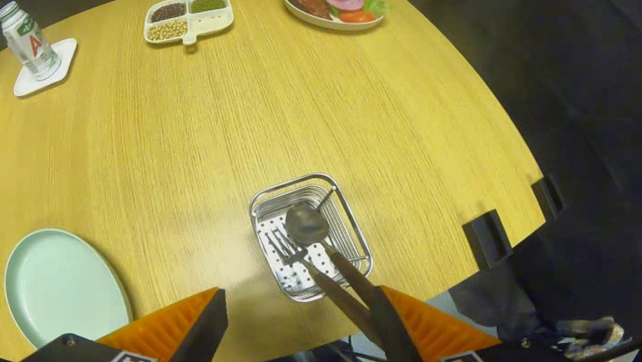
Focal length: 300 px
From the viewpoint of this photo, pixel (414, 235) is 321 millimetres away.
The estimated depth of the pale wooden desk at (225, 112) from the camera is 363 millimetres.
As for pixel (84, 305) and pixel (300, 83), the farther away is pixel (300, 83).
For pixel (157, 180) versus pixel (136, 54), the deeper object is pixel (136, 54).
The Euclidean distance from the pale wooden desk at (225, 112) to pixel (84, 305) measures 327 millimetres.
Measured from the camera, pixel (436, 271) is 306 millimetres away.
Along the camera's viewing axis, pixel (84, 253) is 244 millimetres out.
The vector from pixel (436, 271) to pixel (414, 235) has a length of 56 millimetres.
